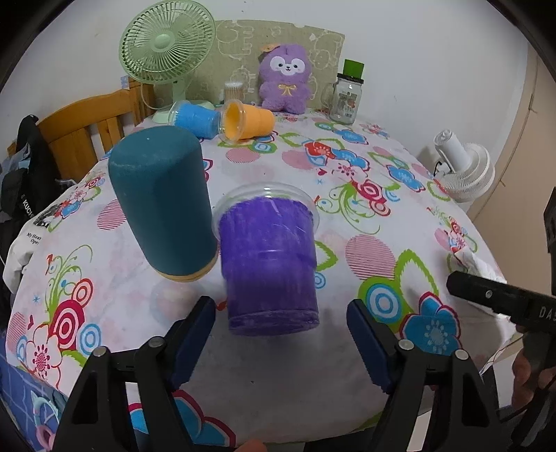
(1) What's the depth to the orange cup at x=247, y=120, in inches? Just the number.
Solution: 11.5
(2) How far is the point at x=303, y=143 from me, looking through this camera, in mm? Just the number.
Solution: 355
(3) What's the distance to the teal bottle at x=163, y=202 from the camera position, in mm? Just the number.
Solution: 99
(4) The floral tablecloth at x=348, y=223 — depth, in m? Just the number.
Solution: 0.225
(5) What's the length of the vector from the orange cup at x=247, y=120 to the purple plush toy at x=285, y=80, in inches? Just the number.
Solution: 10.5
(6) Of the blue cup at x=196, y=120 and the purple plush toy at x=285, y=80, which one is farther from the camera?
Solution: purple plush toy
